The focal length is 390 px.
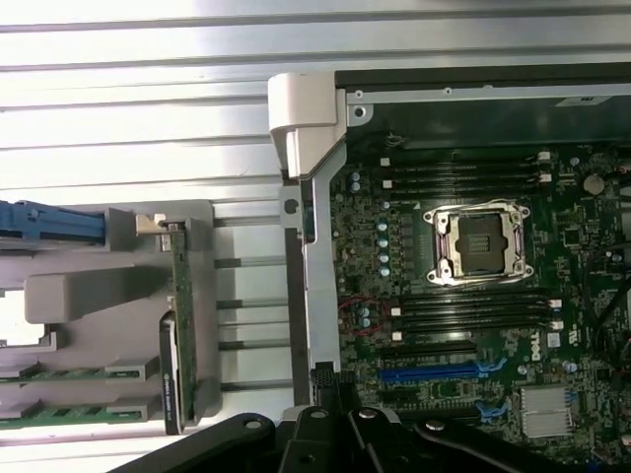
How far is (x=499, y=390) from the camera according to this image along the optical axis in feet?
1.187

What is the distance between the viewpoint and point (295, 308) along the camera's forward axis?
35.9cm

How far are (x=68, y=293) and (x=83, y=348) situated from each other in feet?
0.539

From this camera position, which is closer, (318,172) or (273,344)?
(318,172)

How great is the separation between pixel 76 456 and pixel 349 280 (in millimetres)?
312

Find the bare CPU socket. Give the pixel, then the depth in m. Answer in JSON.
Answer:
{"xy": [480, 242], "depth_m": 0.361}

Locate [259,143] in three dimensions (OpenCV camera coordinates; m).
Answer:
(-0.054, -0.096, 0.381)

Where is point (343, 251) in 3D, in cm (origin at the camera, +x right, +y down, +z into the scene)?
(2.7, 1.0, 35.8)

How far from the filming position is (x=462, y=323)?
1.184 feet

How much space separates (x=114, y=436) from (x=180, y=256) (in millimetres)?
203

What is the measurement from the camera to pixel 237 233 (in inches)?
14.87

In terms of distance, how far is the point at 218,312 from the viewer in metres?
0.376

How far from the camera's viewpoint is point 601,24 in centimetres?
39.0

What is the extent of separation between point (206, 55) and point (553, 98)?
1.016ft

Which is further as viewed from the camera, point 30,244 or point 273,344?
point 273,344

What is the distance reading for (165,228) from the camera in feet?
0.832

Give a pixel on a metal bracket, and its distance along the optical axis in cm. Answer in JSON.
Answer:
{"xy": [150, 225], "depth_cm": 25.1}

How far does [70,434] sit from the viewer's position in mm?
368
